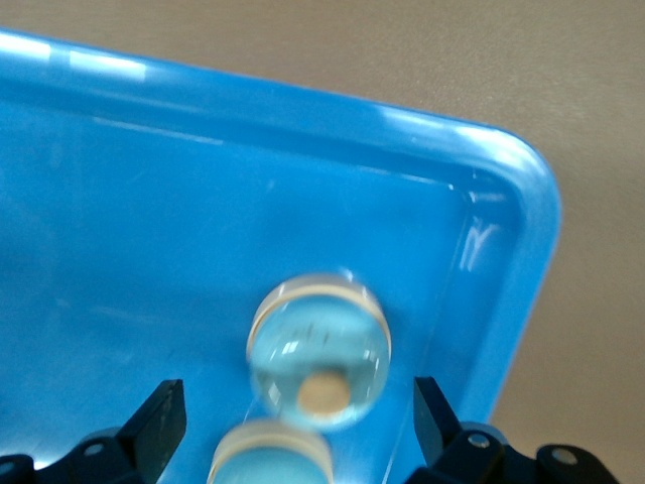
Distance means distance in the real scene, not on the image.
Measured point to point, pixel (373, 369) and pixel (478, 416) are six centimetres apart.
The estimated distance from pixel (603, 217) to pixel (610, 23) is eight centimetres.
The camera is separated from pixel (518, 270) by fourteen centimetres.
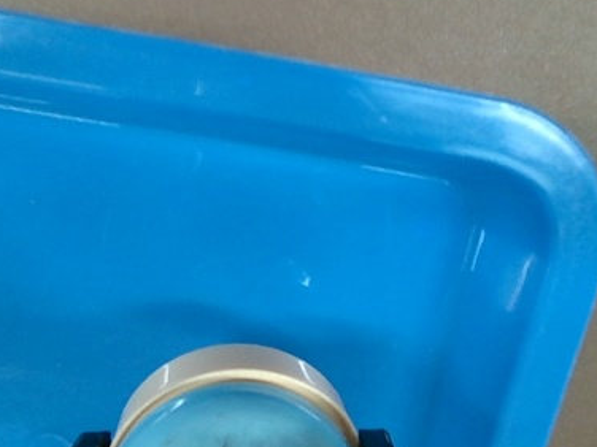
Measured point to point, pixel (67, 324) and pixel (515, 384) are thirteen centimetres apart.
The estimated distance from pixel (186, 365) to pixel (319, 403) is three centimetres.
The camera is separated from pixel (78, 168) by seventeen centimetres.
